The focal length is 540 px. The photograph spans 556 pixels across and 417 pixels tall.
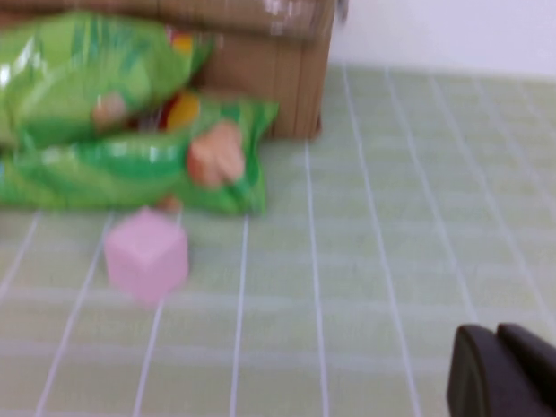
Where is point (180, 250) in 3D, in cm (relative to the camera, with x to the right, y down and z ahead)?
(-5.9, 2.6, 32.8)

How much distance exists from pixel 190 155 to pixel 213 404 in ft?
0.522

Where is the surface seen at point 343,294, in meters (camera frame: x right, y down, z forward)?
(0.041, 0.055, 0.344)

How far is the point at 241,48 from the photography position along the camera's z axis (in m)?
0.430

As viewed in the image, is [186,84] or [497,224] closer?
[497,224]

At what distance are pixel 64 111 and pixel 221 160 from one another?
0.100m

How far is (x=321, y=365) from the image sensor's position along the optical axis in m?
0.301

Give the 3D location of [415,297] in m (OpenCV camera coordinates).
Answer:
(0.088, 0.057, 0.347)

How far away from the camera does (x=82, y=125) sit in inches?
13.27

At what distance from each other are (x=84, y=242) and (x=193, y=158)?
3.65 inches

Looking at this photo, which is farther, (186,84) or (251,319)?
(186,84)

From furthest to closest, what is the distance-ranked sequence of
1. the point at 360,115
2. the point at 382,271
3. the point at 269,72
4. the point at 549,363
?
1. the point at 360,115
2. the point at 269,72
3. the point at 382,271
4. the point at 549,363

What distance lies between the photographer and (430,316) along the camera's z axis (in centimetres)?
33.5

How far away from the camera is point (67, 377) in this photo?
28.4cm

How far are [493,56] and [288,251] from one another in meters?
0.400

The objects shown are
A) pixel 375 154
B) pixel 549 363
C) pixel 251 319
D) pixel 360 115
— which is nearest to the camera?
pixel 549 363

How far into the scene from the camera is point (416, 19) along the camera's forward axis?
60.1 cm

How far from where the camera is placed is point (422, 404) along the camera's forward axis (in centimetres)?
28.7

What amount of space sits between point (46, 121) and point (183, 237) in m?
0.114

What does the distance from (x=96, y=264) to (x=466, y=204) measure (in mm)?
280

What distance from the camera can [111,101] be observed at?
32.0 centimetres

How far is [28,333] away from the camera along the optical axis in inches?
11.98

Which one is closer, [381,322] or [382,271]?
[381,322]
